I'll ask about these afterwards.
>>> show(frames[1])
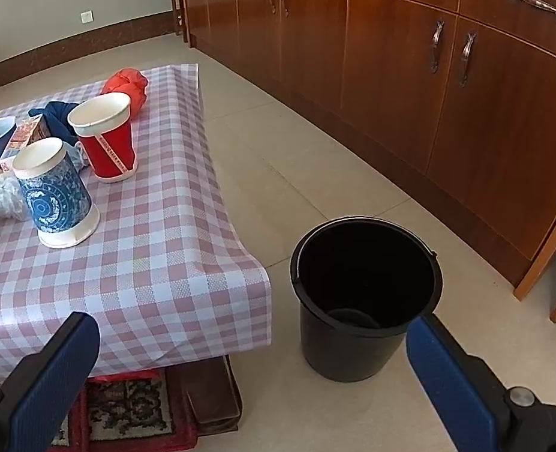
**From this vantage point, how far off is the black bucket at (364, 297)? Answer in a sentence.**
The range from the camera to the black bucket at (364, 297) is 73.1 cm.

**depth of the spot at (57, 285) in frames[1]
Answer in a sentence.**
The spot at (57, 285) in frames[1] lies at roughly 26.6 cm from the camera.

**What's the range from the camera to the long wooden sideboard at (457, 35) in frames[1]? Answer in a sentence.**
From where the picture was taken, the long wooden sideboard at (457, 35) in frames[1] is about 67.4 cm away.

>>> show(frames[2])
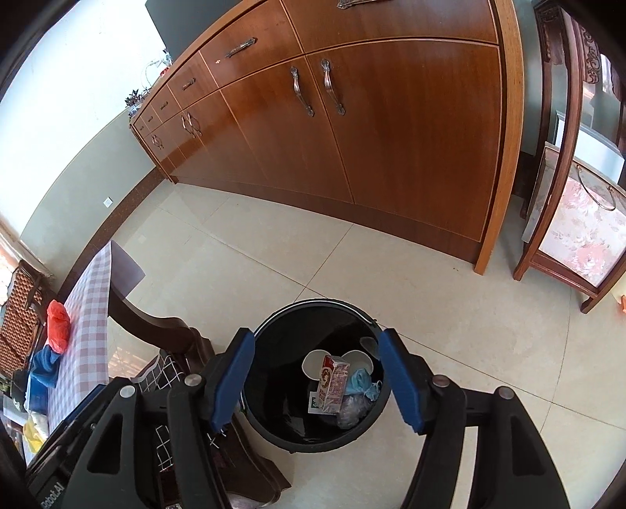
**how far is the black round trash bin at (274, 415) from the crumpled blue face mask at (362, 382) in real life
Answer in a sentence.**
From the crumpled blue face mask at (362, 382) to the black round trash bin at (274, 415) it is 17.3 cm.

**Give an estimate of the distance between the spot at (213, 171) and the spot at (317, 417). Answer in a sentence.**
The segment joining the spot at (213, 171) and the spot at (317, 417) has a length of 120.6 cm.

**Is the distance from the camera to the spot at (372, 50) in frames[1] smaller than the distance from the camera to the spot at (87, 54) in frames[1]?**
yep

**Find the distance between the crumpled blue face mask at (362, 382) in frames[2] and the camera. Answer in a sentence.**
In camera coordinates, the crumpled blue face mask at (362, 382) in frames[2] has a depth of 41.2 cm.

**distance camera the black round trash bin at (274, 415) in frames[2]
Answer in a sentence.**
The z-distance from the camera to the black round trash bin at (274, 415) in frames[2] is 35.4 cm.

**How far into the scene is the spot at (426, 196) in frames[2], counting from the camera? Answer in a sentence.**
The distance from the camera to the spot at (426, 196) in frames[2] is 49.5 cm.

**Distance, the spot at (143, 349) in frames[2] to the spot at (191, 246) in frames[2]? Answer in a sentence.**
The vector from the spot at (143, 349) in frames[2] to the spot at (191, 246) in frames[2] has a length of 54.8 cm.

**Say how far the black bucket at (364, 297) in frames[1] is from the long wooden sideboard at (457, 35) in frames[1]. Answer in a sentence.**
The straight-line distance between the black bucket at (364, 297) in frames[1] and the long wooden sideboard at (457, 35) in frames[1] is 61.1 cm.

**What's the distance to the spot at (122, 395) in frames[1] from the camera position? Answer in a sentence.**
The distance from the camera to the spot at (122, 395) in frames[1] is 53.1 cm.

